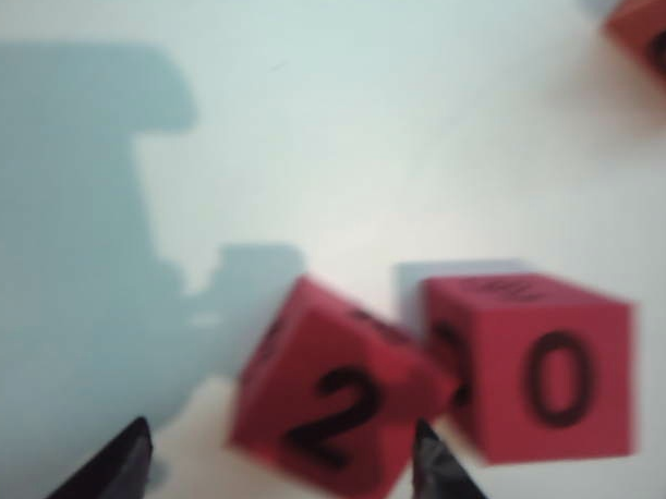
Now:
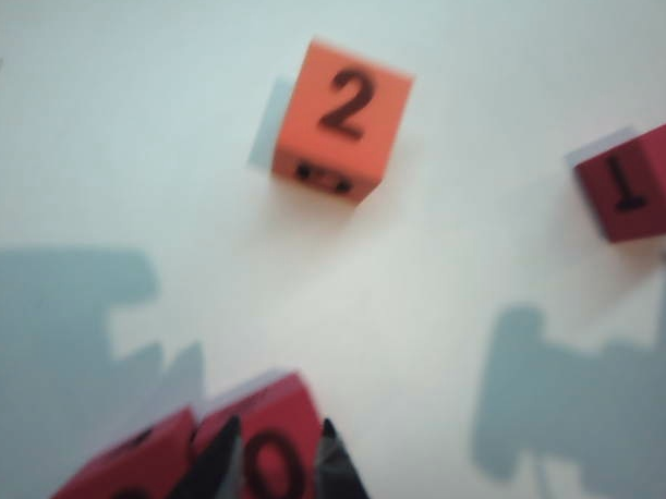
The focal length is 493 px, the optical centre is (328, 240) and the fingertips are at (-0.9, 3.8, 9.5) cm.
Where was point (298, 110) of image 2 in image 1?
out of view
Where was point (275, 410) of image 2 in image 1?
[576, 313]
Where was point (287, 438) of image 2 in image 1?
[588, 349]
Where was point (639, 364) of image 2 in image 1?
out of view
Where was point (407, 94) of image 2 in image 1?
out of view
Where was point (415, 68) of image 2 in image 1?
out of view
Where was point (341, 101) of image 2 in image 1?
out of view
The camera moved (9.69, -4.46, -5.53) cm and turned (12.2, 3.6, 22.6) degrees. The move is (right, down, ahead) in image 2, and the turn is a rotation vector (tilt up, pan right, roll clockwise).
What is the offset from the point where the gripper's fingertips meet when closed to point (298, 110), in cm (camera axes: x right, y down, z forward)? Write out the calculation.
Same point in image 1: out of view, so can't triangulate
Estimated depth: about 21.9 cm
Right of the camera = (x - centre x) * depth / focal length = (298 - 328) * 21.9 / 493 = -1.3 cm
Down from the camera = (y - centre y) * depth / focal length = (110 - 240) * 21.9 / 493 = -5.8 cm
Offset = (right, down, depth) - fingertips = (-1.3, -5.8, 21.9) - (-0.9, 3.8, 9.5) = (-0.4, -9.6, 12.4) cm
Between the fingers? no
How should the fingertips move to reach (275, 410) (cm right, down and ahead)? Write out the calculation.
Same point in image 1: (576, 313)
Lens distortion: small
Without the rotation = (576, 313) rotated by (-12.2, -3.6, -22.6) degrees = (576, 320)
Disparity in x = 576 - 275 = 301 px
Pixels from centre = 576 - 328 = 248 px
Depth = (focal length * move right - pixels from centre * move ahead) / disparity = (493 * 9.69 - 248 * (-5.53)) / 301 = (4777.17 - (-1371.44)) / 301 = 6148.61 / 301 = 20.4 cm
Right of the camera = (x - centre x) * depth / focal length = (275 - 328) * 20.4 / 493 = -2.2 cm
Down from the camera = (y - centre y) * depth / focal length = (410 - 240) * 20.4 / 493 = 7.0 cm
Offset = (right, down, depth) - fingertips = (-2.2, 7.0, 20.4) - (-0.9, 3.8, 9.5) = (-1.3, 3.2, 10.9) cm
Between the fingers? no
